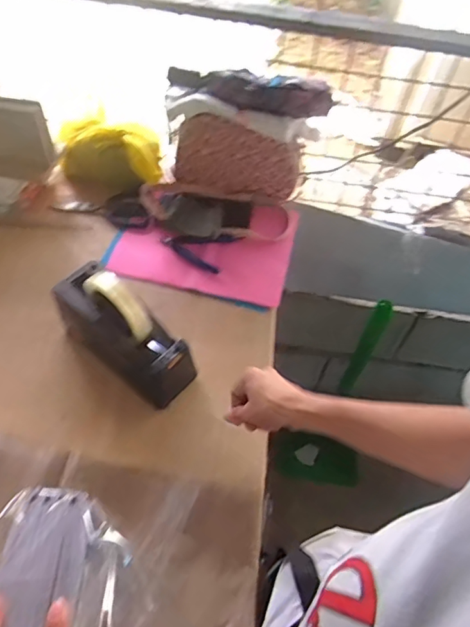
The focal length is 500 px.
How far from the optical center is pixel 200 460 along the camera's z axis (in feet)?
2.065

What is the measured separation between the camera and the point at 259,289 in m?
0.789

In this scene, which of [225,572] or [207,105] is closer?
[225,572]

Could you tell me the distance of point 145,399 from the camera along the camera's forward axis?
2.235 feet

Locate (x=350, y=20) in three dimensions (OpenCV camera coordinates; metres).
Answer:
(0.179, -0.454, 0.775)

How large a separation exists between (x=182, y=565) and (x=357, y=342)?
0.964 meters

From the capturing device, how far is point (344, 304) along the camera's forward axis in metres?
1.297

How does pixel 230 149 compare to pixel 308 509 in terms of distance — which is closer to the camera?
pixel 230 149

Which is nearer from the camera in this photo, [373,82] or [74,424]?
[74,424]

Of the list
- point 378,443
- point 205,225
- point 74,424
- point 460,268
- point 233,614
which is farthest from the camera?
point 460,268

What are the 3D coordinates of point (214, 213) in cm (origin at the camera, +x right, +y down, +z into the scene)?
(-3.5, -17.1, 85.7)

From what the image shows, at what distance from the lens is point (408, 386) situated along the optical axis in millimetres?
1573

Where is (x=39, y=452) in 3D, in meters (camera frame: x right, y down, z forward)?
(-0.247, 0.176, 0.633)

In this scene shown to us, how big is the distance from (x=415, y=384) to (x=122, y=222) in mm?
1086

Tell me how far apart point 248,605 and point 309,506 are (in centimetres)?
93.8

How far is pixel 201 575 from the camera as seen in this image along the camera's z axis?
1.882ft

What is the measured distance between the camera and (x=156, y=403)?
0.679 m

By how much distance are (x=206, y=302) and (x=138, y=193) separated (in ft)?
0.924

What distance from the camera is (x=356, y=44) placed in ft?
2.681

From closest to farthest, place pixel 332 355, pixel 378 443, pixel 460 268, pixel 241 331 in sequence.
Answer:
pixel 378 443 < pixel 241 331 < pixel 460 268 < pixel 332 355

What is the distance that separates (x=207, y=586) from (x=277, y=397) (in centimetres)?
23.3

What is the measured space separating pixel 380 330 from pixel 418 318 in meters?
0.101

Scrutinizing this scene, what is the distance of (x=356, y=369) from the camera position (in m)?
1.505
